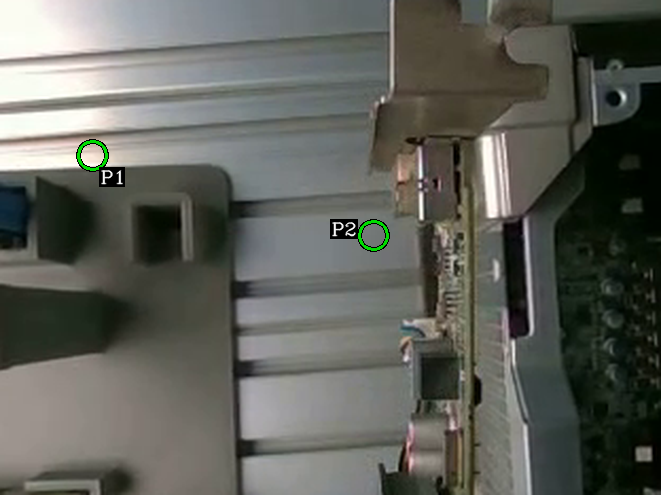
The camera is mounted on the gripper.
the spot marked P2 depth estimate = 41.8cm
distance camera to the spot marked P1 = 42.9cm
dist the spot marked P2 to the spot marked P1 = 14.7cm
